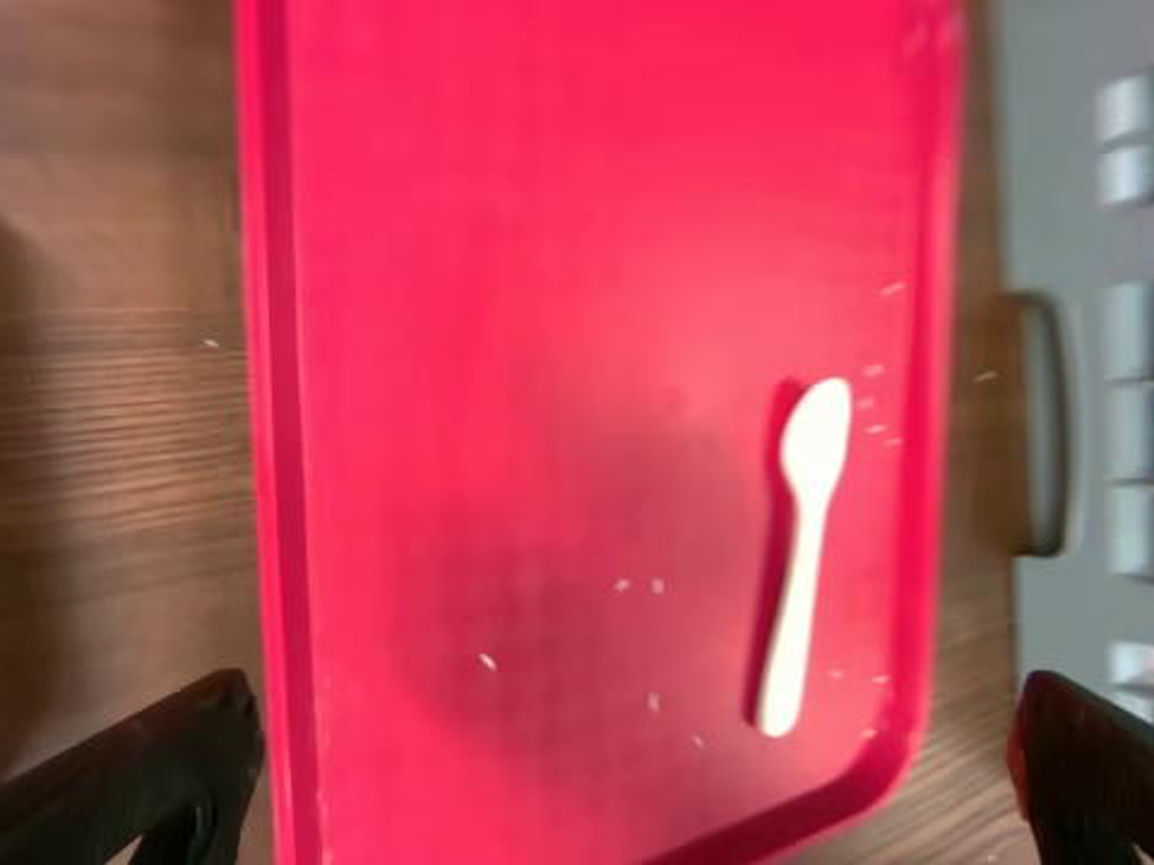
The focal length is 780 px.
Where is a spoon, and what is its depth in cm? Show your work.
Location: (816, 436)
Opposite edges: (772, 736), (823, 382)
Apparent size = sqrt((823 - 772)**2 + (736 - 382)**2) = 358 px
Physical size ~ 15.7 cm
Depth = focal length * physical size / apparent size = 780 * 15.7 / 358 = 34.2 cm
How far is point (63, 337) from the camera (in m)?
0.203
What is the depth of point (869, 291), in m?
0.358
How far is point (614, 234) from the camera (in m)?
0.284
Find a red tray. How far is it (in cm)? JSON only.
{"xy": [602, 200], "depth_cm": 28.1}
